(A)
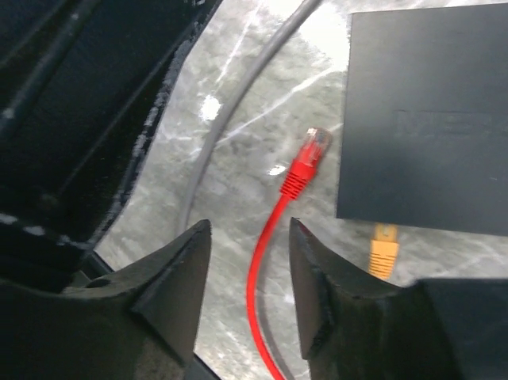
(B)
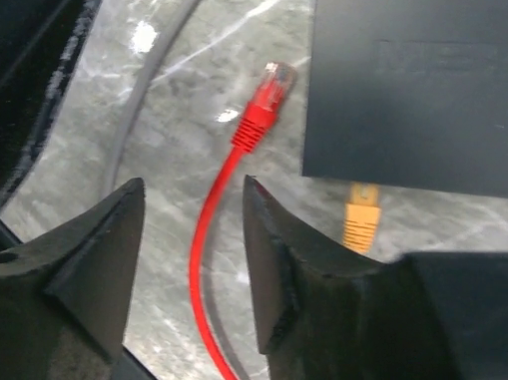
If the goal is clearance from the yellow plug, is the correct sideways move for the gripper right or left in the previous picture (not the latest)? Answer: Left.
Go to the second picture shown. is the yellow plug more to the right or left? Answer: Right.
